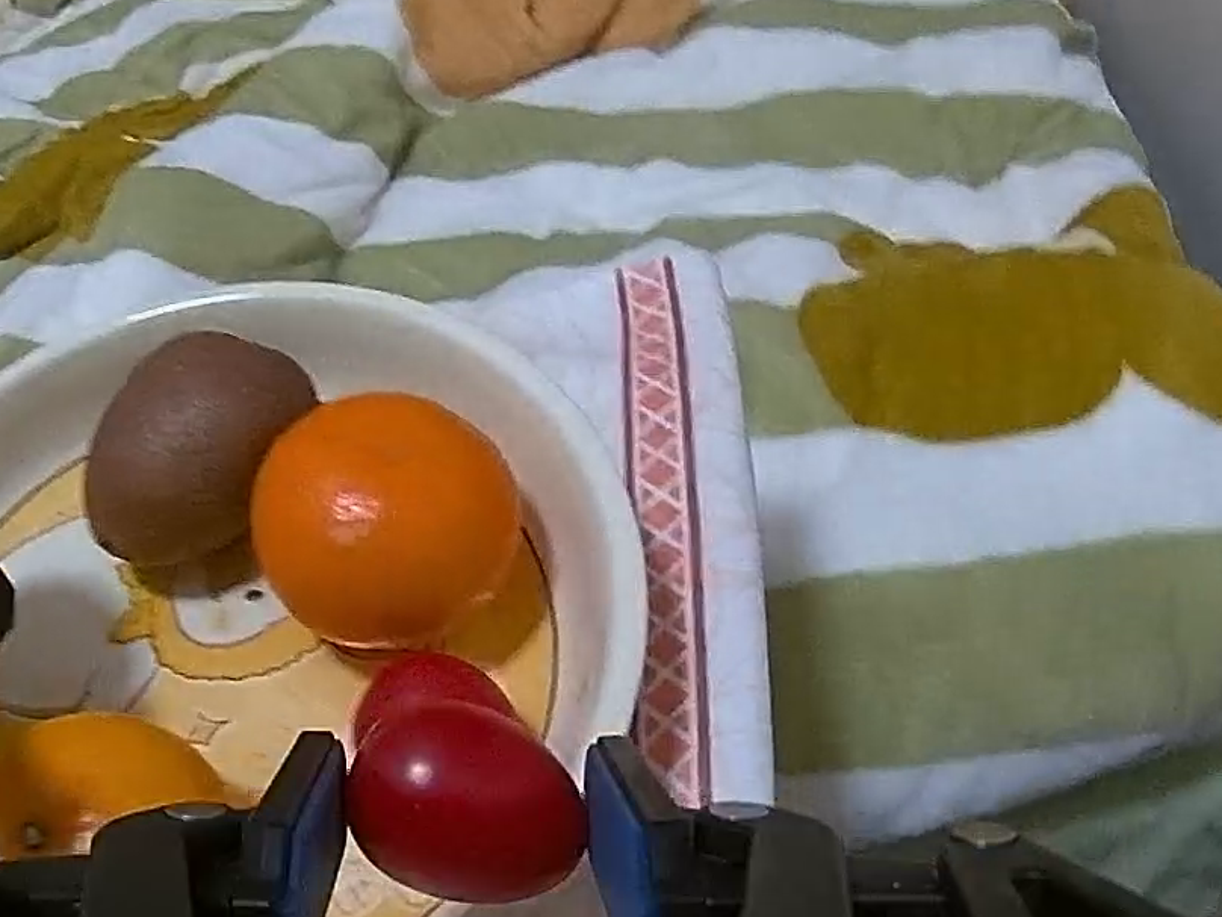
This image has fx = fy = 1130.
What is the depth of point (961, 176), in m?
0.596
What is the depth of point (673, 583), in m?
0.255
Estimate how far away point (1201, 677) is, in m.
0.346
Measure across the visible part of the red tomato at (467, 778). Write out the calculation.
True size ≈ 2.6 cm
Endpoints: (467, 704), (467, 904)
Size in the image = 904 - 704 = 200 px
